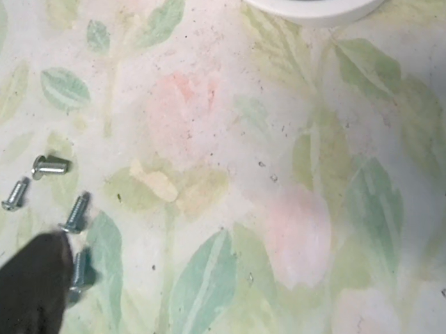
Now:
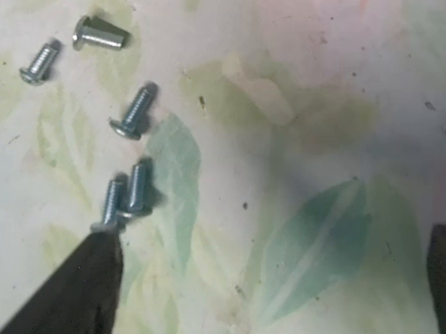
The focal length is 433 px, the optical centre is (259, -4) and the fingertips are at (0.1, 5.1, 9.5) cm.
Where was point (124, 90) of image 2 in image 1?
[70, 201]
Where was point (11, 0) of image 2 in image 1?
out of view
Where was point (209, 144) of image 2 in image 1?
[126, 227]
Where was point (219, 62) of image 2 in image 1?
[127, 167]
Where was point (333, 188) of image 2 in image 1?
[208, 239]
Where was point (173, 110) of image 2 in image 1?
[101, 208]
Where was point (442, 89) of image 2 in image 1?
[267, 150]
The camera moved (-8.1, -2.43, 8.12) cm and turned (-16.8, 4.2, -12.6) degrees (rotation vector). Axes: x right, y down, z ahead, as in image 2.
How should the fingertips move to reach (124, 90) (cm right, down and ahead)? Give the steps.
Match in image 1: (70, 201)
Lens distortion: small
With the camera's turn undone = (70, 201) rotated by (16.8, -4.2, 12.6) degrees = (21, 20)
Shift in x = 21 - 124 = -103 px
Pixels from centre = 21 - 259 = -238 px
Depth = (focal length * move right - pixels from centre * move ahead) / shift = (433 * (-8.1) - (-238) * 8.12) / (-103) = (-3507.3 - (-1932.56)) / (-103) = -1574.74 / (-103) = 15.3 cm
Right of the camera: about -4.8 cm
Down from the camera: about 3.1 cm
From the fingertips = (right, down, depth) - fingertips = (-4.8, 3.1, 15.3) - (0.1, 5.1, 9.5) = (-4.9, -2.0, 5.8) cm
Would the fingertips close on that exact spot? no
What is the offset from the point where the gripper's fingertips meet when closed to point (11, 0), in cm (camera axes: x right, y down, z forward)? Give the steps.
Match in image 1: out of view, so can't triangulate
Depth by eye: about 16.1 cm
Right of the camera = (x - centre x) * depth / focal length = (11 - 259) * 16.1 / 433 = -9.2 cm
Down from the camera = (y - centre y) * depth / focal length = (0 - (-4)) * 16.1 / 433 = 0.1 cm
From the fingertips = (right, down, depth) - fingertips = (-9.2, 0.1, 16.1) - (0.1, 5.1, 9.5) = (-9.3, -5.0, 6.6) cm
Would the fingertips close on that exact spot? no
